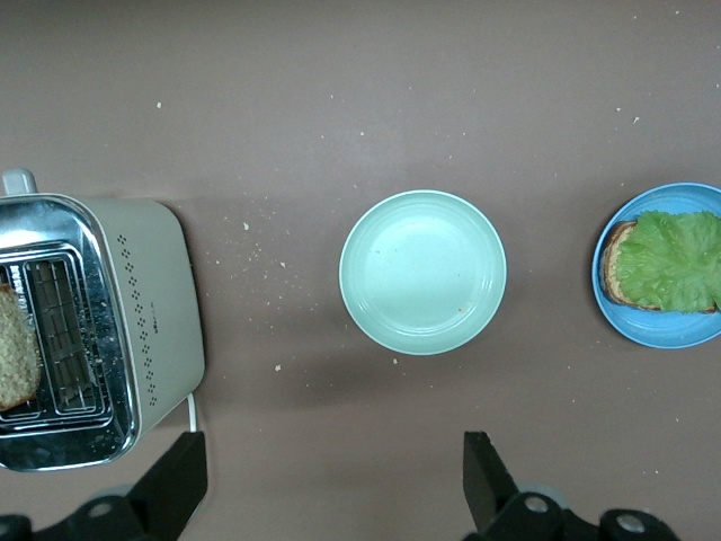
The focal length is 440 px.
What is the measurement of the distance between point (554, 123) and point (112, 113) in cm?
53.7

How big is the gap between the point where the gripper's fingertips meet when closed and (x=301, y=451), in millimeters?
459

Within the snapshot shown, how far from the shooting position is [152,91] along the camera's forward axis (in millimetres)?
525

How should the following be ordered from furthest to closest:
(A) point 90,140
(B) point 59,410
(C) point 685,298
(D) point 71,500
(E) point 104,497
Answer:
(D) point 71,500 > (A) point 90,140 > (C) point 685,298 > (B) point 59,410 > (E) point 104,497

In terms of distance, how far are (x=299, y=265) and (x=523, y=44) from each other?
0.374m

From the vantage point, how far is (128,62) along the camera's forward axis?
522mm

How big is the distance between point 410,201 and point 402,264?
0.254 ft

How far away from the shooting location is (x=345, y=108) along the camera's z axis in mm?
522

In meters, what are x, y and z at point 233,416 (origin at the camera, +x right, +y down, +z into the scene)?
(-0.174, 0.188, 0.579)

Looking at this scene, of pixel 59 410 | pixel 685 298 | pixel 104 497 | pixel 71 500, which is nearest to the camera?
pixel 104 497

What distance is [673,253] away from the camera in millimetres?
488

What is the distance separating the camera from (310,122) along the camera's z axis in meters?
0.525

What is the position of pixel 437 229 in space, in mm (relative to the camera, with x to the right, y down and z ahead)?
(89, -56, 531)

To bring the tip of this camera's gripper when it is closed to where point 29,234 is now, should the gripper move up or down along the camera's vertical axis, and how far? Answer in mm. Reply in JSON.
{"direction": "up", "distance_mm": 96}

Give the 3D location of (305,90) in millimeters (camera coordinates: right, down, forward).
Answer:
(-70, -221, 521)

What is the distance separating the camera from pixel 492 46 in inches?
20.01

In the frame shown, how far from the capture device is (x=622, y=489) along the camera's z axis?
57.8cm

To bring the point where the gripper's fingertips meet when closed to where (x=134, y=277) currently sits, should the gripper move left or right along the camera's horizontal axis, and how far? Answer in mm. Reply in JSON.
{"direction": "left", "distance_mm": 206}

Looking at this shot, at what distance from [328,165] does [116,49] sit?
28.9 cm

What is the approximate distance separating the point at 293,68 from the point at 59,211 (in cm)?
30.1

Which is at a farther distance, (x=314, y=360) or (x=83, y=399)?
(x=314, y=360)

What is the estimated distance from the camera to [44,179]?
0.543 metres

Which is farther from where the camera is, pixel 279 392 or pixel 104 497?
pixel 279 392

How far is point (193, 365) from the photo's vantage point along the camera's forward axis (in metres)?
0.519

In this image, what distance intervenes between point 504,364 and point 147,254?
43.9 cm

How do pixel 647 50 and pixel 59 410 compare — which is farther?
pixel 647 50

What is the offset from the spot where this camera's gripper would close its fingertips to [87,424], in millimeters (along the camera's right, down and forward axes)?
(-240, 73, 227)
